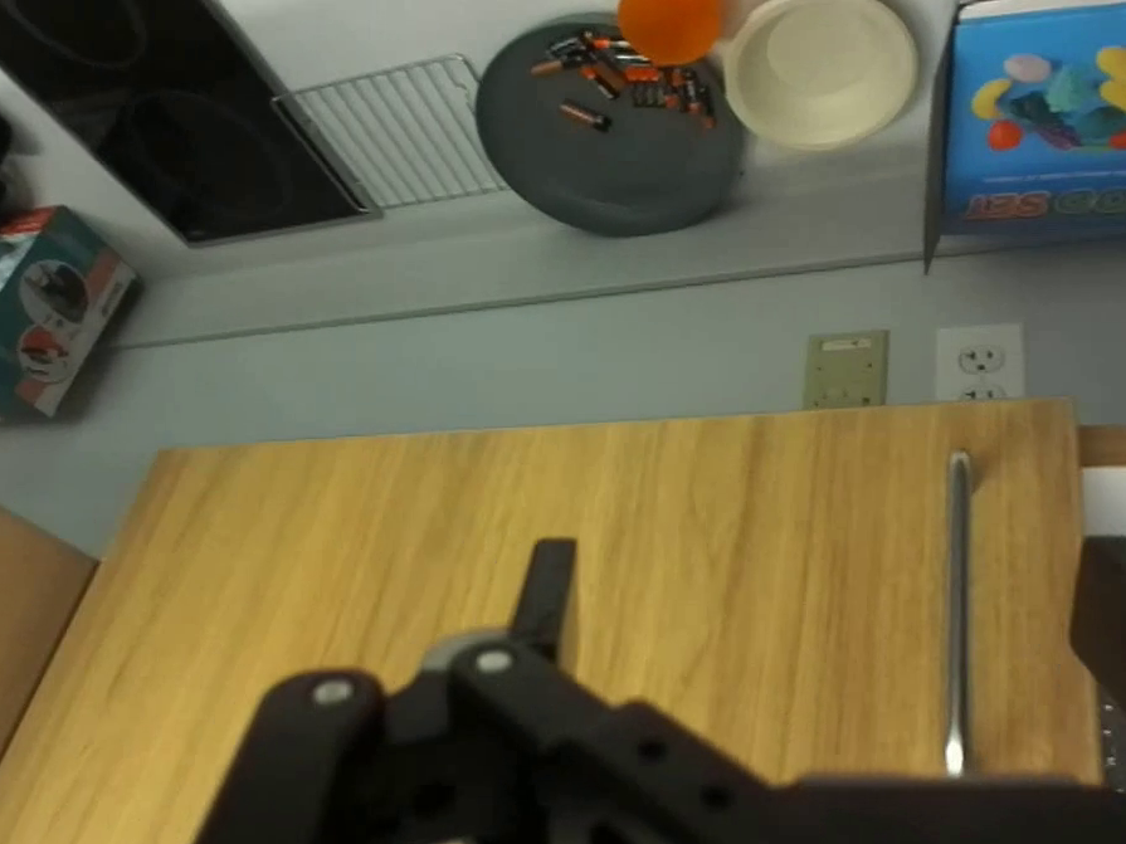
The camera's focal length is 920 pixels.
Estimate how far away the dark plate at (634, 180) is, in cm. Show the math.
Real size: about 25.6 cm
Edge pixels: (483, 76), (733, 186)
Size in pixels = sqrt((733 - 483)^2 + (186 - 76)^2) = 273 px
Distance = focal length * real size / size in pixels = 920 * 25.6 / 273 = 86.3 cm
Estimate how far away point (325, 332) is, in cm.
110.2
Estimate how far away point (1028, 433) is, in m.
0.325
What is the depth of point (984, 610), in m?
0.298
